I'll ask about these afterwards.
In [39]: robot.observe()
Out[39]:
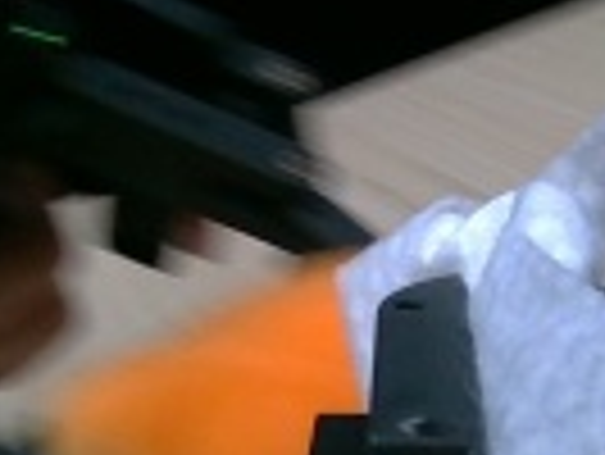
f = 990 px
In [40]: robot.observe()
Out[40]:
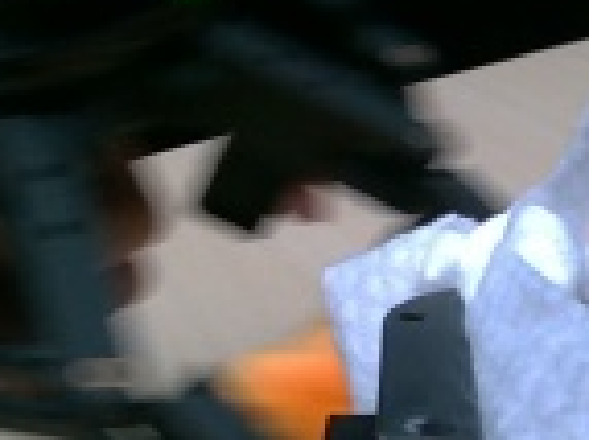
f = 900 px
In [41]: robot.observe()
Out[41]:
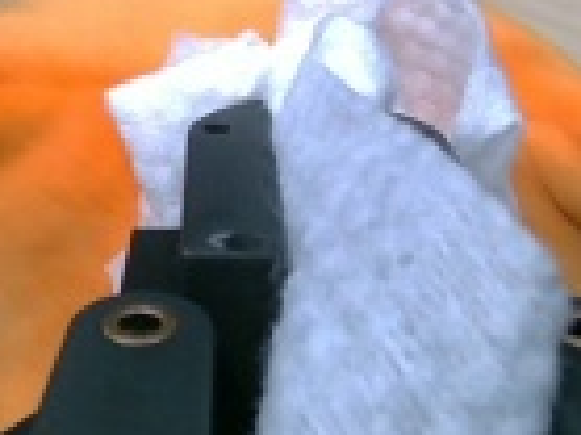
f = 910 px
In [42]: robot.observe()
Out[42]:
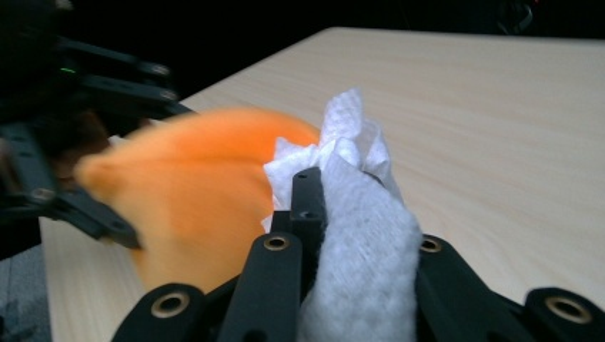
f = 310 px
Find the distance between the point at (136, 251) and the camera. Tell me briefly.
Somewhere near 0.136 m.
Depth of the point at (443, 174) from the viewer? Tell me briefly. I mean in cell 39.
Looks like 0.463 m.
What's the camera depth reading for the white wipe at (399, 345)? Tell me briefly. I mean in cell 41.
Depth: 0.067 m.
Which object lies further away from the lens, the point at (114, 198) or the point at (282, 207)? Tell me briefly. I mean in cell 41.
The point at (114, 198), I'd say.
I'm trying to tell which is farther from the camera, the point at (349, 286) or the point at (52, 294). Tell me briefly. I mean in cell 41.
It would be the point at (52, 294).
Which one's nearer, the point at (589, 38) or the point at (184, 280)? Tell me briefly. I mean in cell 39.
The point at (184, 280) is in front.
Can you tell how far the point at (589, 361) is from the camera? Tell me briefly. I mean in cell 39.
Its depth is about 0.078 m.
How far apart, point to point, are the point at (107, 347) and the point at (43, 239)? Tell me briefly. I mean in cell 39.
They're about 0.191 m apart.
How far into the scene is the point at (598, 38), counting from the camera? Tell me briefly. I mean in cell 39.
0.581 m, roughly.
